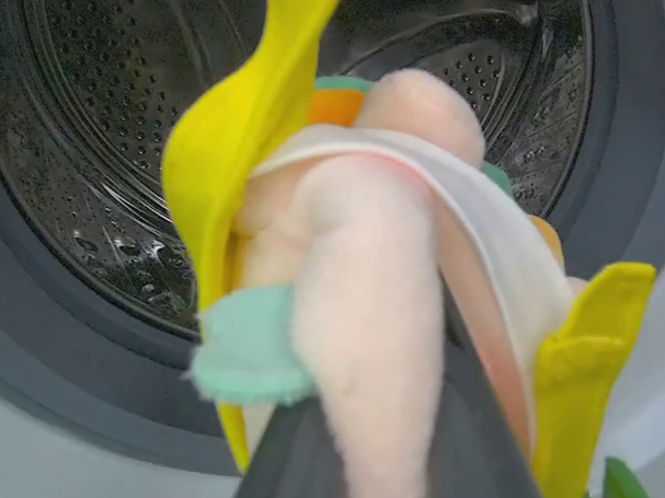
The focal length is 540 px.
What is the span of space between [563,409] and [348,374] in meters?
0.04

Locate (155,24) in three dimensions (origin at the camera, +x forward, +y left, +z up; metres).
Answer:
(0.529, 0.170, 0.216)

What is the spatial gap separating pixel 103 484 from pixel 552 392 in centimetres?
26.6

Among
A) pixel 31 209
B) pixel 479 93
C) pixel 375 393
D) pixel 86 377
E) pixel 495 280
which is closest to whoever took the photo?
pixel 375 393

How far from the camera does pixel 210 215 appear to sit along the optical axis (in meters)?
0.10

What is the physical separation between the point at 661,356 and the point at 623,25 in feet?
0.59

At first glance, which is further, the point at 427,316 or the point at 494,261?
the point at 494,261

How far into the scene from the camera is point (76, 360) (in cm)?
26.7

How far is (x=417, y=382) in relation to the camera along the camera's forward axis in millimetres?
71

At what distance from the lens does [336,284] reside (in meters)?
0.08

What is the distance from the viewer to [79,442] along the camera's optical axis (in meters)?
0.27

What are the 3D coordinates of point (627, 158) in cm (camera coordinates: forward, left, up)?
(23.4, -13.7, 4.3)

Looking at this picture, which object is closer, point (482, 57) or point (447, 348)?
point (447, 348)

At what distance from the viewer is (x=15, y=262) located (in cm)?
26.8

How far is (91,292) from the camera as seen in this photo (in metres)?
0.32

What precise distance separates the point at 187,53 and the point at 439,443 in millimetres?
547

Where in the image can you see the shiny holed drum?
(88, 76)

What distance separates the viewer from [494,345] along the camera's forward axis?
95 mm
